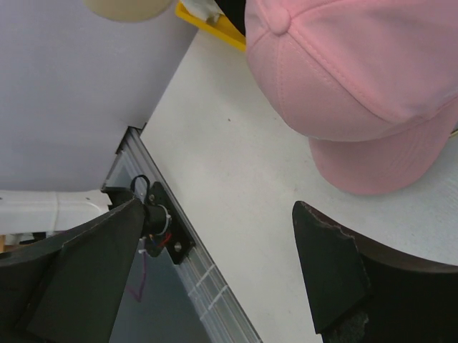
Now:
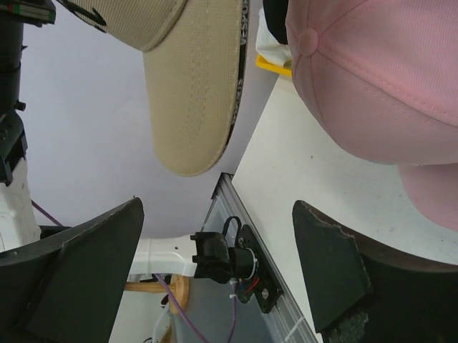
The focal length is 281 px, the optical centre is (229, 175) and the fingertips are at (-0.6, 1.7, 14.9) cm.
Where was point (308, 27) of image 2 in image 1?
[281, 6]
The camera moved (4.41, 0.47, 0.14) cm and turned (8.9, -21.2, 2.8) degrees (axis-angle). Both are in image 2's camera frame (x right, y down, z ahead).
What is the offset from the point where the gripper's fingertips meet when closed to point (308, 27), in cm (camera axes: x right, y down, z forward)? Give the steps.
Same point in image 1: (281, 6)
Lens distortion: small
Without the rotation = (281, 6) rotated by (-8.9, 21.2, -2.8) degrees = (384, 37)
Disparity in x = 384 − 308 = 76 px
Pixels from centre = 384 − 229 = 155 px
Depth = (focal length × move right − pixels from centre × move ahead) / disparity = (281 × 4.41 − 155 × 0.14) / 76 = (1239.21 − 21.7) / 76 = 1217.51 / 76 = 16.0 cm
Right of the camera = (x − centre x) × depth / focal length = (308 − 229) × 16.0 / 281 = 4.5 cm
Down from the camera = (y − centre y) × depth / focal length = (27 − 175) × 16.0 / 281 = -8.4 cm
From the fingertips = (right, down, depth) − fingertips = (4.5, -8.4, 16.0) − (-0.6, 1.7, 14.9) = (5.1, -10.1, 1.1) cm
Is that point where the fingertips would close? no
